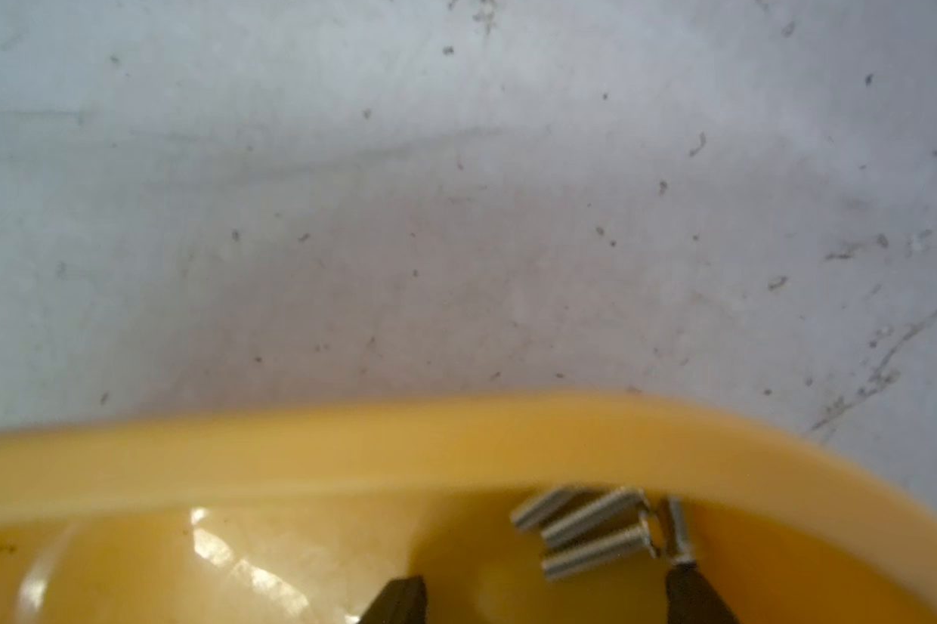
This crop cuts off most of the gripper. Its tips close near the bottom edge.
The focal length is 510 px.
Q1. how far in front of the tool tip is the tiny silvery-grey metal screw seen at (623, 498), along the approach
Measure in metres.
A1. 0.012 m

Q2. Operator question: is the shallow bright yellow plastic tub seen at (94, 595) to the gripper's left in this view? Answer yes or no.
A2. Yes

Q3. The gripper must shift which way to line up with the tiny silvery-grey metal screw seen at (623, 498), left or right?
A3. Right

